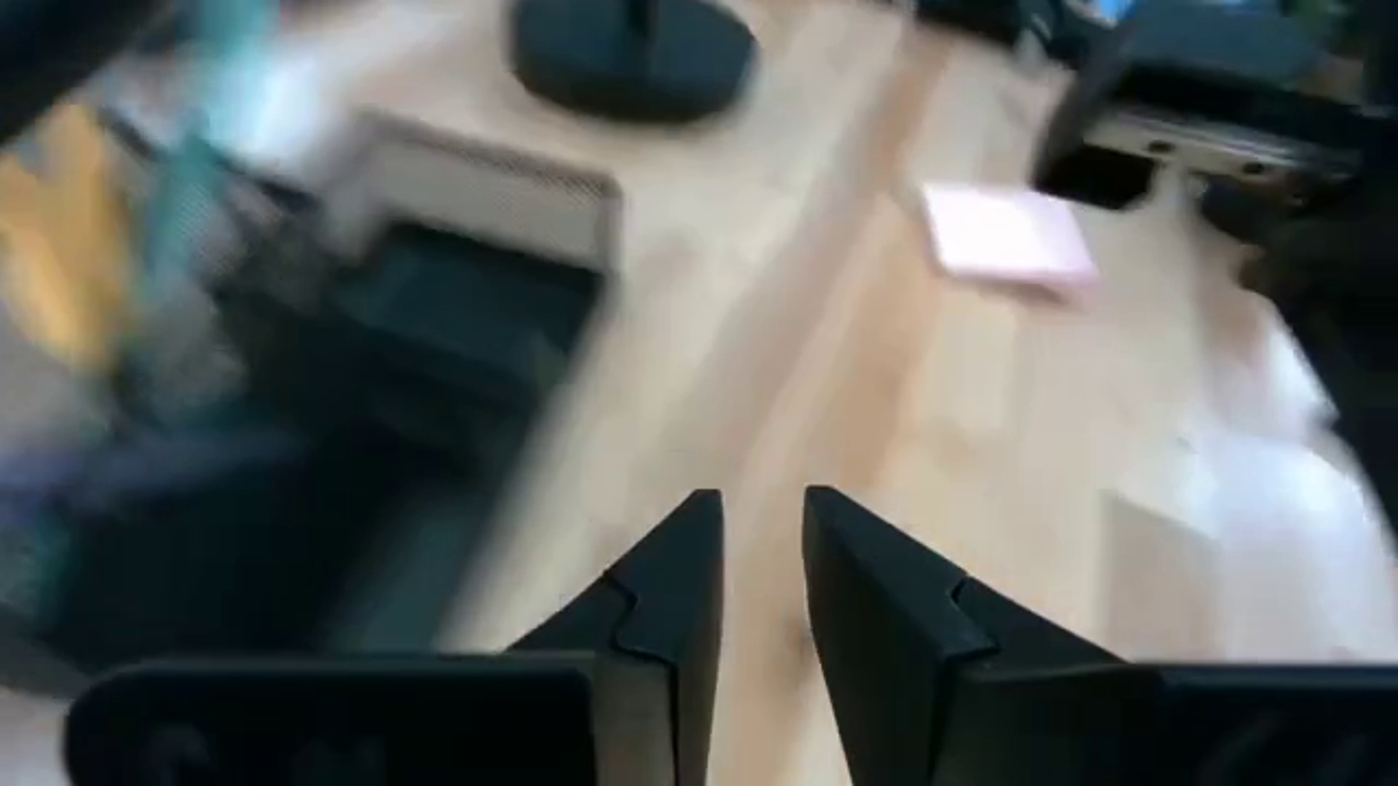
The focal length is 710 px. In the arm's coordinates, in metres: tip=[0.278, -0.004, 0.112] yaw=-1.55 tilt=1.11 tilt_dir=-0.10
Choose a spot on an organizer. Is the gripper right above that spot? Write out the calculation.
Organizer: at (427, 328)
Going straight down, the gripper lands at: (645, 758)
Offset right in the image ~ -0.095 m
Offset up in the image ~ 0.144 m
Image right, in the arm's axes = (cos(yaw), sin(yaw)) = (cos(-1.55), sin(-1.55)) = (0.021, -1.000)
Image up, in the arm's axes = (-sin(yaw), cos(yaw)) = (1.000, 0.021)
Move = offset right * image right + offset up * image up = -0.095 * (0.021, -1.000) + 0.144 * (1.000, 0.021) = (0.142, 0.098) m
Goal = tip + move = (0.278, -0.004) + (0.142, 0.098) = (0.420, 0.094) m
Distance to move = sqrt(0.142**2 + 0.098**2) = 0.173 m
Lined up (within 0.02 m)? 0.173 >= 0.02, so no
